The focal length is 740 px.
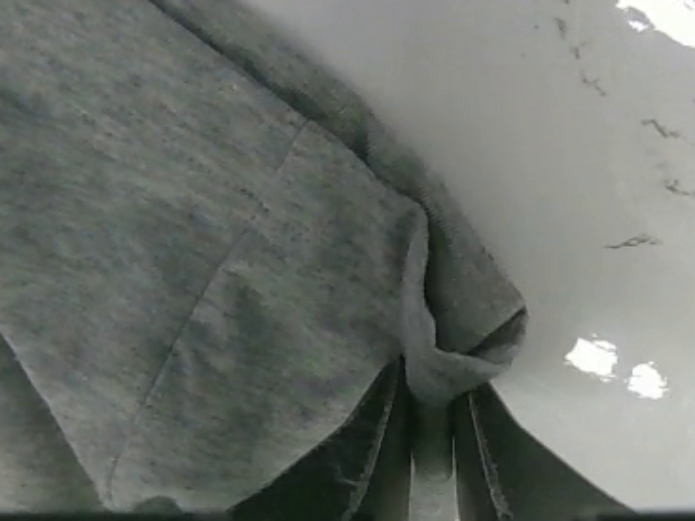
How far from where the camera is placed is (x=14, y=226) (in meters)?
0.15

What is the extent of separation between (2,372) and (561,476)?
0.413 ft

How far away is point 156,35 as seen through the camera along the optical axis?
0.425 feet

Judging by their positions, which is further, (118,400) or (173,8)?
(118,400)

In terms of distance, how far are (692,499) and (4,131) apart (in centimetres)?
15.5

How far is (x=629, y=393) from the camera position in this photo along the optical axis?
0.471 feet

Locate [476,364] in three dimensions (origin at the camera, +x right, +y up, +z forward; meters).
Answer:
(0.024, -0.019, 0.134)

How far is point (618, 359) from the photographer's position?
14.1cm

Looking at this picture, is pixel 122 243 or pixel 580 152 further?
pixel 122 243

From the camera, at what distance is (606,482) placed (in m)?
0.15

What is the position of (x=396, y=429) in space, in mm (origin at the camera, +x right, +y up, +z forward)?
(8, -26, 113)

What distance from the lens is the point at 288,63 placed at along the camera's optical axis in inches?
5.07

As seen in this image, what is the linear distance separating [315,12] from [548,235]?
0.185ft

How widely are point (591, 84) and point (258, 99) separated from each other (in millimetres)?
57

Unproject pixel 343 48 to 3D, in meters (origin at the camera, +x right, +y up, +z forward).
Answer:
(0.000, 0.036, 0.127)

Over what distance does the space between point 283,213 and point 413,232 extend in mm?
24

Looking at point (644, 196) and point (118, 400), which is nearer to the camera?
point (644, 196)

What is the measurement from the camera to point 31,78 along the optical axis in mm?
136

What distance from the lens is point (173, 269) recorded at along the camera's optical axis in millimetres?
147

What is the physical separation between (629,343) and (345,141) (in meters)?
0.07

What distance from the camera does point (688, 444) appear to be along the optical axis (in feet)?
0.48
